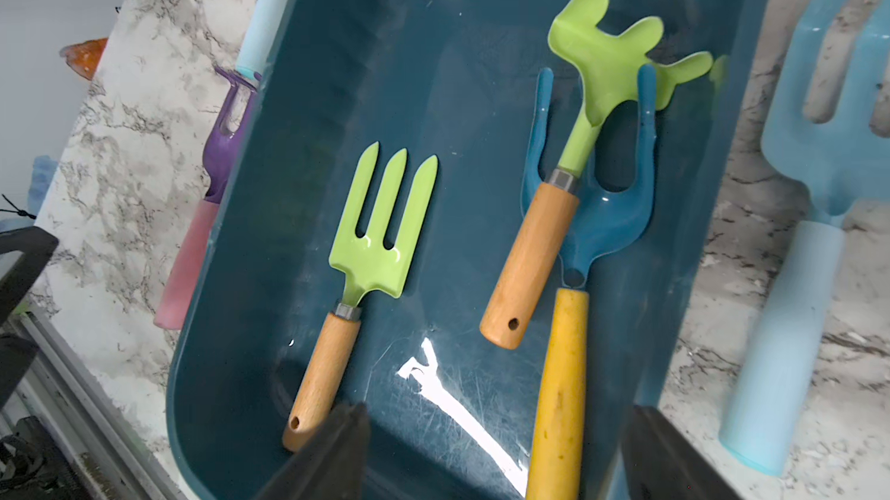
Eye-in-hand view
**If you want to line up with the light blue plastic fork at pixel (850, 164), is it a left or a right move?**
Right.

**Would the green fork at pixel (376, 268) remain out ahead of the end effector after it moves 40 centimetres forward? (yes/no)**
No.

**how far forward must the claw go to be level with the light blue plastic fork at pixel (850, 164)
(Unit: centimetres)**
10.6 centimetres.

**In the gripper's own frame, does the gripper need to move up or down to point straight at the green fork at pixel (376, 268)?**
Down.

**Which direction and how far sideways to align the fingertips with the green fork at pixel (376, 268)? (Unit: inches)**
Left by 2.8 inches.

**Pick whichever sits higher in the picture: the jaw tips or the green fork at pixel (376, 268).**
The green fork at pixel (376, 268).

